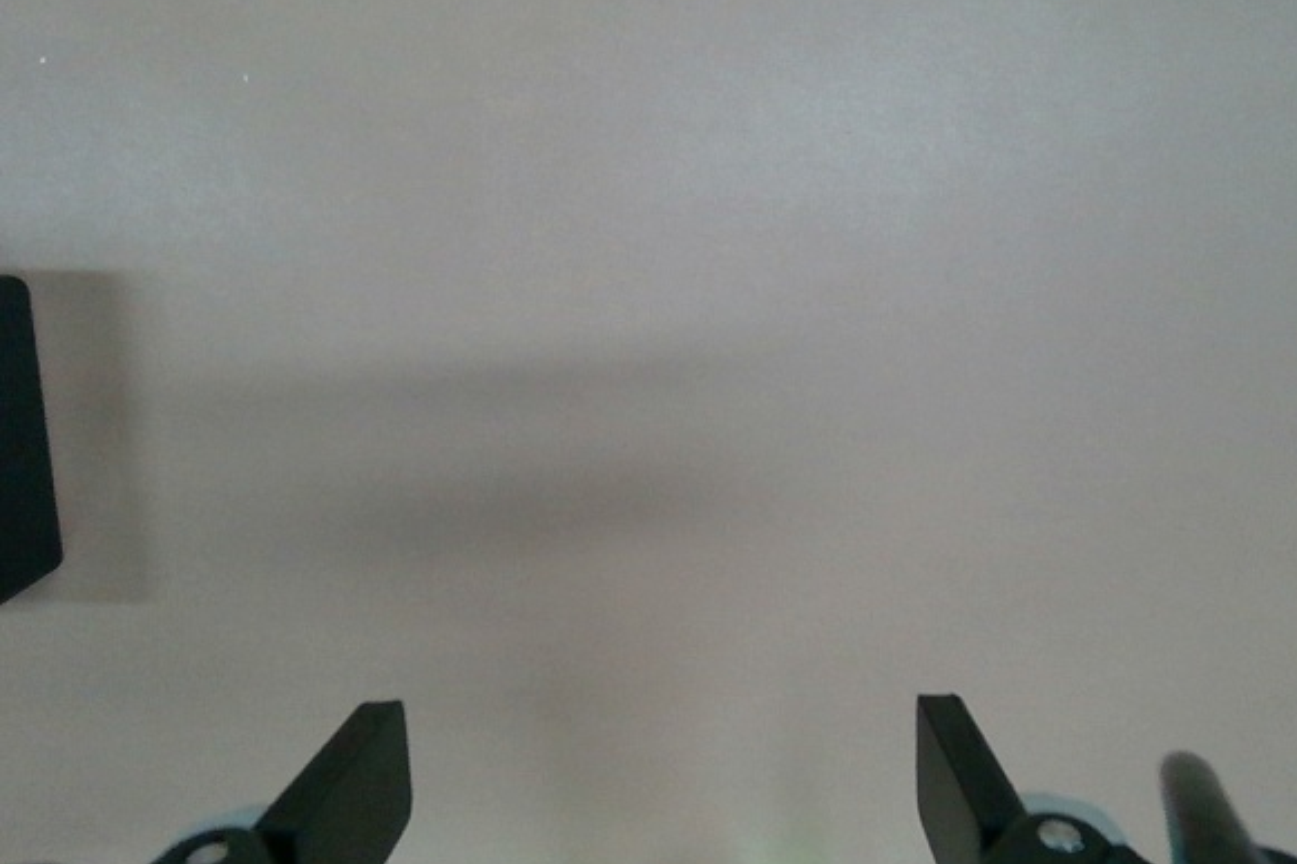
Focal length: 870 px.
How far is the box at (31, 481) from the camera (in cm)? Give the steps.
Real span ≈ 20.2 cm
Edges: (31, 304), (31, 586)
Span in the image = 586 - 304 = 282 px
Distance = focal length × real span / span in the image = 870 × 20.2 / 282 = 62.3 cm
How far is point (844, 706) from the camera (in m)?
0.669
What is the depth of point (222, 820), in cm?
69.6
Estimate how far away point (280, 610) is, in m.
0.661
